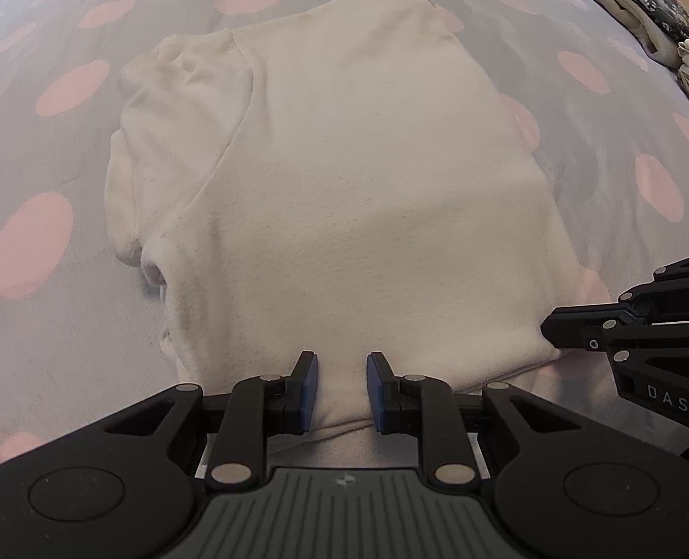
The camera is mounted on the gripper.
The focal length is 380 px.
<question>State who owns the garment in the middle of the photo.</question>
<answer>Can't tell from the photo.</answer>
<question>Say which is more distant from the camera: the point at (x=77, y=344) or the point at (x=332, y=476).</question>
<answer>the point at (x=77, y=344)</answer>
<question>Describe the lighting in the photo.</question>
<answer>Rather dim and soft.</answer>
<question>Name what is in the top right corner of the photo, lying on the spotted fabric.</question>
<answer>It looks like a small pile of folded cloth, partly out of view.</answer>
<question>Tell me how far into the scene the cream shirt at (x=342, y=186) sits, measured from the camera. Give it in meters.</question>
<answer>about 0.172 m</answer>
